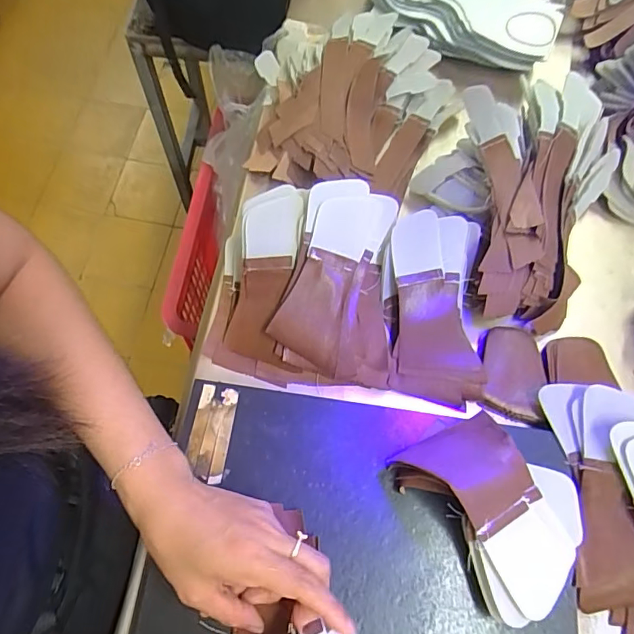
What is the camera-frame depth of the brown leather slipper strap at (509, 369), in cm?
41.9
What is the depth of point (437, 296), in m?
0.408
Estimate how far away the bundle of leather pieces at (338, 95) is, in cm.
51.9
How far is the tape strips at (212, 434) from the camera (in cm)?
38.6
